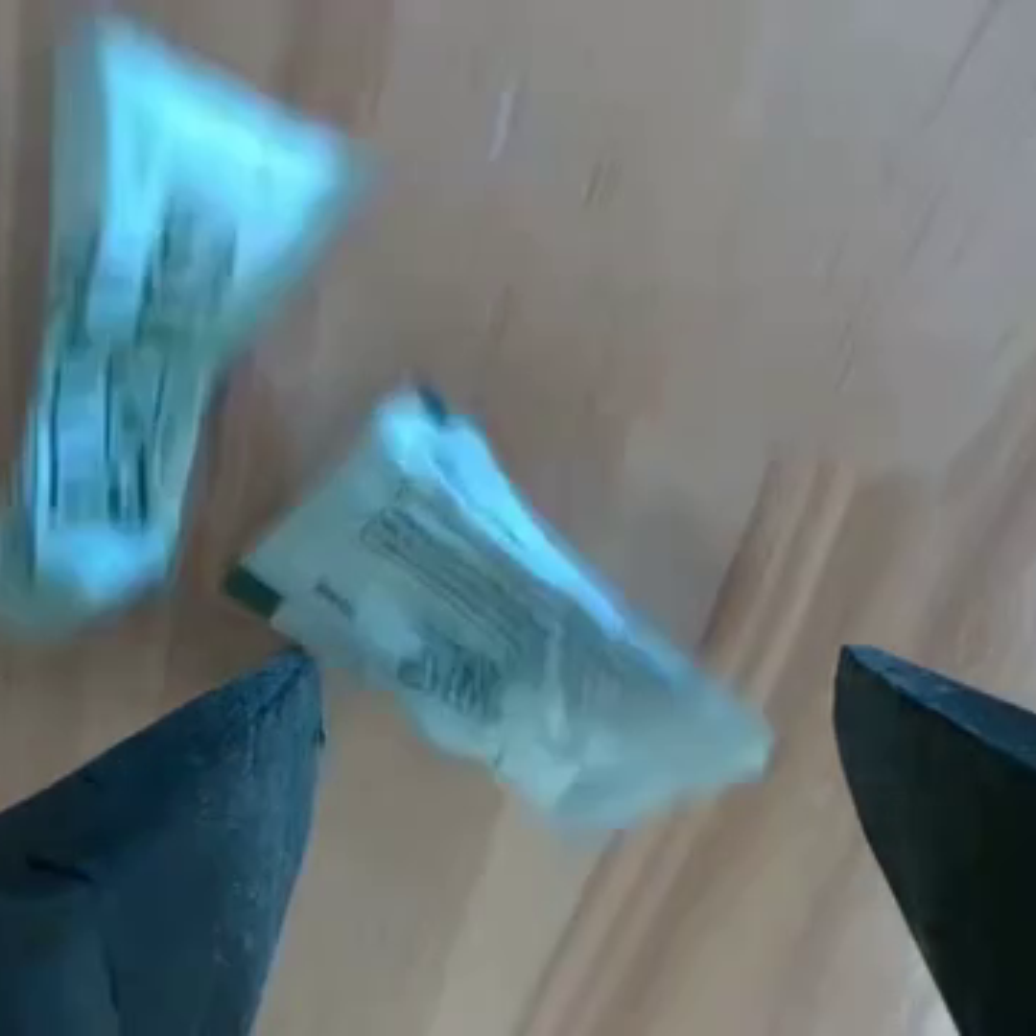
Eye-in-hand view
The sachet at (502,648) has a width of 2.8 centimeters.
